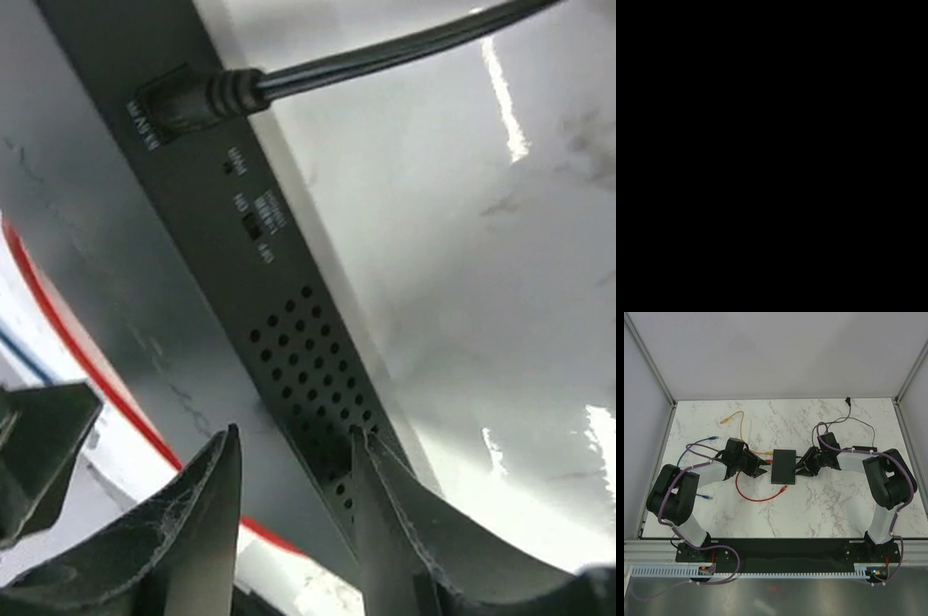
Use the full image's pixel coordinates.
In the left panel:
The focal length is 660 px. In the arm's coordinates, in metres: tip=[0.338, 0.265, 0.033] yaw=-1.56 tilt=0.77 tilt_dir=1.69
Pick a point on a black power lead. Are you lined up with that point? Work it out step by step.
Black power lead: pixel (408, 54)
Spot straight below the gripper: (294, 444)
Gap right in the image ≈ 0.006 m
Gap up in the image ≈ 0.088 m
Image right, in the arm's axes = (cos(yaw), sin(yaw)) = (cos(-1.56), sin(-1.56)) = (0.011, -1.000)
Image up, in the arm's axes = (-sin(yaw), cos(yaw)) = (1.000, 0.011)
Move = gap right × image right + gap up × image up = 0.006 × (0.011, -1.000) + 0.088 × (1.000, 0.011) = (0.088, -0.005) m
New position = tip + move = (0.338, 0.265) + (0.088, -0.005) = (0.426, 0.260) m
Distance to move = √(0.088² + (-0.005)²) = 0.088 m
Lined up (within 0.02 m)? 0.088 ≥ 0.02, so no
